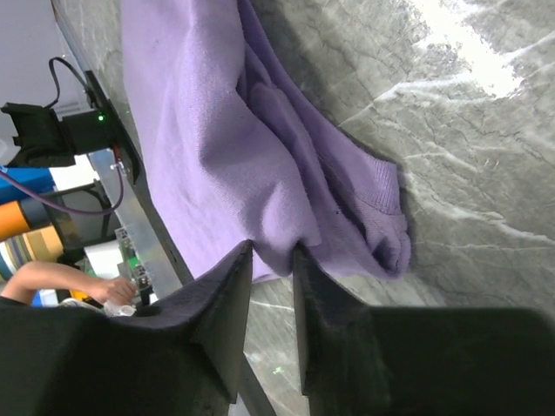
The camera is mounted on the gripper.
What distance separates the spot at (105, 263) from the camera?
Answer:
2.286 meters, roughly.
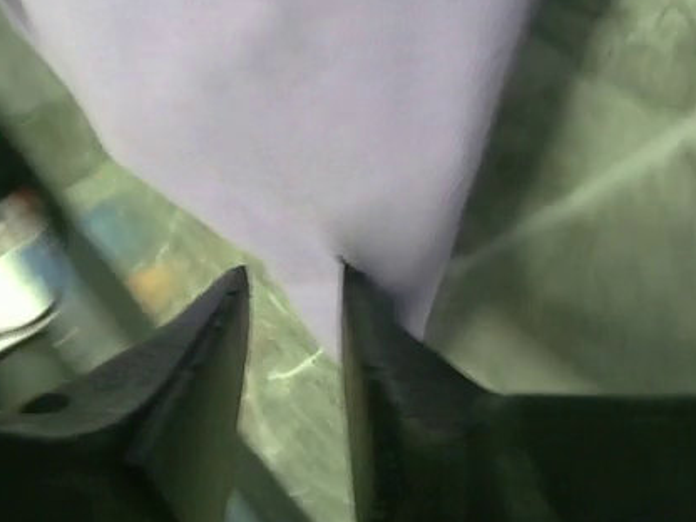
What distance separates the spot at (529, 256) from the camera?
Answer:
0.125 meters, roughly.
